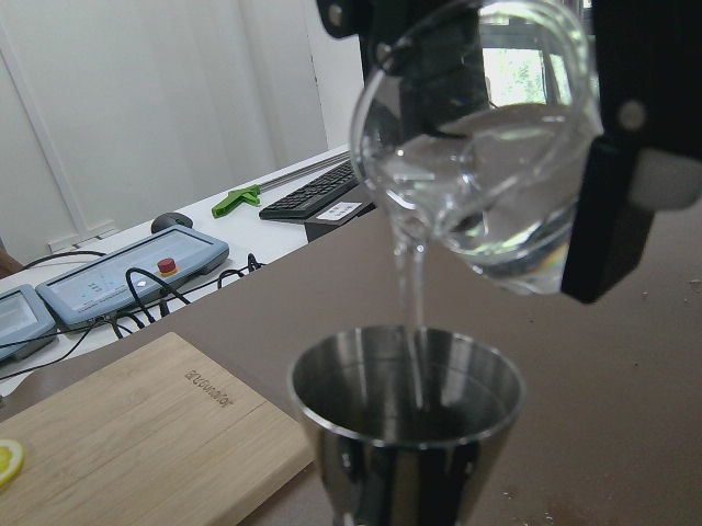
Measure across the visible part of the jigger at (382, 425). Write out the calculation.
True span ≈ 5.2 cm
Endpoints: (303, 425), (510, 425)
Span in pixels = 510 − 303 = 207 px
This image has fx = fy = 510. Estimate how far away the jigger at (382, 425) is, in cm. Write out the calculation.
Depth = focal length × true span ÷ span in pixels = 510 × 5.2 ÷ 207 = 12.8 cm
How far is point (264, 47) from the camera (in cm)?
228.1
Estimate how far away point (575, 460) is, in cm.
33.3
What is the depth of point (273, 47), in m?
2.248
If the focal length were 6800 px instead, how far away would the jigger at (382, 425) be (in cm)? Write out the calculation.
Depth = focal length × true span ÷ span in pixels = 6800 × 5.2 ÷ 207 = 170.8 cm
